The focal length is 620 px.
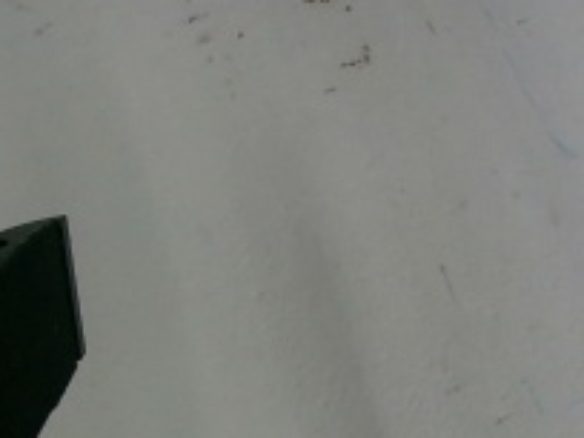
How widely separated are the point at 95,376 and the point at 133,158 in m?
0.084

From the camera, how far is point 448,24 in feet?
0.852

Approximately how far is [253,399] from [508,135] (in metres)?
0.144

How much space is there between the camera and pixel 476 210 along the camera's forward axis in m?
0.244

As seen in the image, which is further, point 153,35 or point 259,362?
point 153,35

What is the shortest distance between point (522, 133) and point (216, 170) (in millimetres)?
125

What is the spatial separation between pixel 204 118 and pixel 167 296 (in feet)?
0.236

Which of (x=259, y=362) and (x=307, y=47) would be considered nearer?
(x=259, y=362)

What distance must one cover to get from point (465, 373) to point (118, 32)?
0.637ft

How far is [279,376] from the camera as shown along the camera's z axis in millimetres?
232

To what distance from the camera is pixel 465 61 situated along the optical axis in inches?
10.10

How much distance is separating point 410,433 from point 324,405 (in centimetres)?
3.3

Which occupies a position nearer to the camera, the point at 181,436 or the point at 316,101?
the point at 181,436

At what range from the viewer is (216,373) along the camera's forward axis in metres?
0.232

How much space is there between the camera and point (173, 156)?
248 mm

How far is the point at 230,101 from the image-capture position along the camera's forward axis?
25.3cm

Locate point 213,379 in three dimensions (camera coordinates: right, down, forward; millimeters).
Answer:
(-29, 59, 232)

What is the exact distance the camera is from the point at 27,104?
0.253 meters

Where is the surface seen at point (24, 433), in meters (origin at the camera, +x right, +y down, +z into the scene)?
(-0.035, 0.028, 0.084)

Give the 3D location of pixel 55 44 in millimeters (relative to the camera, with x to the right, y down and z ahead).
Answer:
(-98, -73, 258)

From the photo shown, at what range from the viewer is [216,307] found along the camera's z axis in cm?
23.7
